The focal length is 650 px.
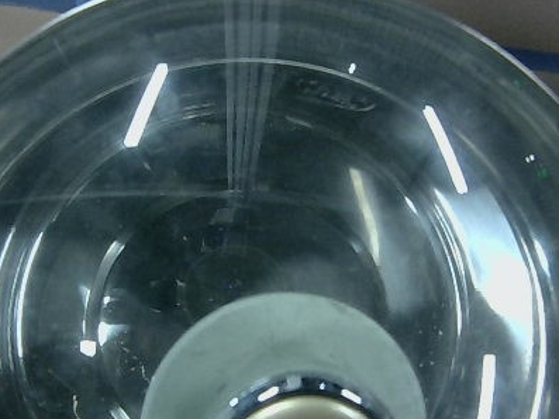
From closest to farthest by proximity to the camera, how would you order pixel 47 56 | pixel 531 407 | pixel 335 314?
1. pixel 335 314
2. pixel 47 56
3. pixel 531 407

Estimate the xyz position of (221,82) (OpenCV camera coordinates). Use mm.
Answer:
(-19, -42, 216)

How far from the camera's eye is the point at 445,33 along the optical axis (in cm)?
19.3

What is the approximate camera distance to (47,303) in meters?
0.236

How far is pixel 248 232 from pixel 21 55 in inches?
4.24

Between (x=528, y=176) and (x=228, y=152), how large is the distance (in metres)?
0.101

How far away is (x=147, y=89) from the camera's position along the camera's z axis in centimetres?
21.2

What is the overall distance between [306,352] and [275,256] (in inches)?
4.18

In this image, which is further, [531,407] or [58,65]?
[531,407]

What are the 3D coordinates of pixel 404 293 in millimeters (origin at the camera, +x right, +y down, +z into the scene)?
(49, 33, 256)

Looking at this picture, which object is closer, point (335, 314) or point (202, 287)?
point (335, 314)

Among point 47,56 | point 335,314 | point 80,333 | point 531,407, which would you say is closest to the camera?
point 335,314

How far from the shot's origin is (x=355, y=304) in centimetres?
26.5

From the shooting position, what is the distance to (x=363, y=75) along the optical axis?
0.208 metres

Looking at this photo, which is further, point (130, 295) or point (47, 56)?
point (130, 295)

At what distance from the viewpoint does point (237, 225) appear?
9.95 inches

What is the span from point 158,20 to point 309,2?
0.045 metres

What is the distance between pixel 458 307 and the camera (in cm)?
24.8

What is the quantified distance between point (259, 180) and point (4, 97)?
95 millimetres

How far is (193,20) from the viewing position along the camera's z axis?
0.196m

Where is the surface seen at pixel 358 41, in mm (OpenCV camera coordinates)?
(24, -51, 200)

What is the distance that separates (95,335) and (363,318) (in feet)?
0.389

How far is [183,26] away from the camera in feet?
0.645
